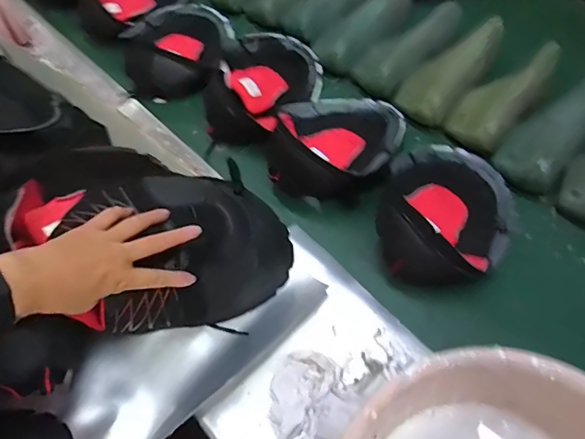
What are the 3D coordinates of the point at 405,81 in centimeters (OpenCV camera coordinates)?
(19.8, -24.2, 79.6)

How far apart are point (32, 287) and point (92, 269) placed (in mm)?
55

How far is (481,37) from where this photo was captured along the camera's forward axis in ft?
2.57

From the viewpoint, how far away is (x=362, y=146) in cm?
72.0

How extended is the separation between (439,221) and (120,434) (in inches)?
18.75

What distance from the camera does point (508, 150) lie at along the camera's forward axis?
2.273ft

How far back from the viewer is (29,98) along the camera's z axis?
2.107ft

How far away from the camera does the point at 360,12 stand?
0.87m

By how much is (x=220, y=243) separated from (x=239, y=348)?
0.420 ft

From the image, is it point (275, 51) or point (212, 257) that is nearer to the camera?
point (212, 257)

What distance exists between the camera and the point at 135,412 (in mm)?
515

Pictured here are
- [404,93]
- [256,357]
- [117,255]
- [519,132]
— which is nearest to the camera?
[117,255]

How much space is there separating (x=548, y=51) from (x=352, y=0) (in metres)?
0.36

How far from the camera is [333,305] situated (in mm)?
579

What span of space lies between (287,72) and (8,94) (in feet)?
1.45

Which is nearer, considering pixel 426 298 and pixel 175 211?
pixel 175 211

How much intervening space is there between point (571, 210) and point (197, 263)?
539 millimetres

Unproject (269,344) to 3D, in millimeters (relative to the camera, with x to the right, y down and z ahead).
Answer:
(-27, 145, 527)

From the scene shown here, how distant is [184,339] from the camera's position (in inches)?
22.37

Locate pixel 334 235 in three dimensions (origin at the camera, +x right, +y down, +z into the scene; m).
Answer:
(0.062, 0.024, 0.673)

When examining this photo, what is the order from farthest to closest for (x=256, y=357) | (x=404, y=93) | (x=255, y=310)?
(x=404, y=93) > (x=255, y=310) > (x=256, y=357)

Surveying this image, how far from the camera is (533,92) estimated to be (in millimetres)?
760

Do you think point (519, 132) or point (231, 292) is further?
point (519, 132)
